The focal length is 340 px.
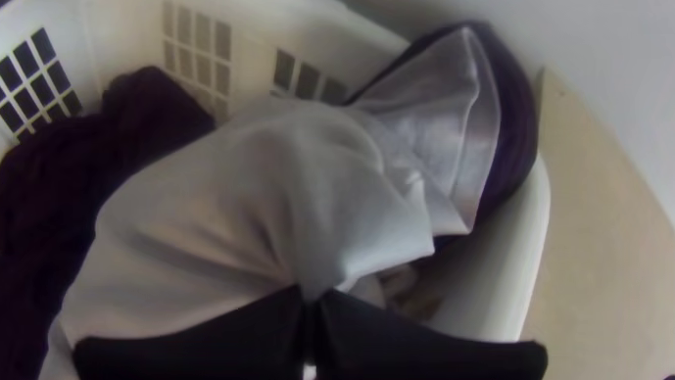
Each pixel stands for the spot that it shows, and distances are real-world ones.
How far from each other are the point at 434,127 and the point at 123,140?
0.783 ft

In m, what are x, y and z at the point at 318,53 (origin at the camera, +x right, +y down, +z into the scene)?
(-0.010, -0.086, 0.200)

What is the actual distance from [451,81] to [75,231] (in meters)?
0.277

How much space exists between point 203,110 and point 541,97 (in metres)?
0.294

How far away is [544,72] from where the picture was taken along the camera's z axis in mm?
267

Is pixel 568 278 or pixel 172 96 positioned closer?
pixel 568 278

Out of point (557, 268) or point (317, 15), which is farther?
point (317, 15)

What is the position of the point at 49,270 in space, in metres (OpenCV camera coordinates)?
(-0.217, 0.060, 0.182)

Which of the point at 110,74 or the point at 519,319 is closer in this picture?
the point at 519,319

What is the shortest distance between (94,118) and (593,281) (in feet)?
1.345

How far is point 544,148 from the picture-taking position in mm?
204

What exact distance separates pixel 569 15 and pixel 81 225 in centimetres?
54.6

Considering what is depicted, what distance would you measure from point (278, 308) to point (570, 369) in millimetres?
168

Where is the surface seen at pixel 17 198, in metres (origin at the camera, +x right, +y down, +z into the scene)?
(-0.282, 0.004, 0.198)

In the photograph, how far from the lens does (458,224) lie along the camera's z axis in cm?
13.4

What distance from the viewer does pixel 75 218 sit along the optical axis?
212 millimetres

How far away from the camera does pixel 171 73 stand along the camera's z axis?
0.920ft

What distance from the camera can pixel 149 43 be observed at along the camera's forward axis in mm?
260

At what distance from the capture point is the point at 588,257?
0.172 metres

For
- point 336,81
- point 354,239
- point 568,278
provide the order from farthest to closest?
point 336,81, point 568,278, point 354,239

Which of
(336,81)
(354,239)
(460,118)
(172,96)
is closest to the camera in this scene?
(354,239)

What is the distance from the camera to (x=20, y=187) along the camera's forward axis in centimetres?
20.1

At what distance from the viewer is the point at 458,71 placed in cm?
13.6
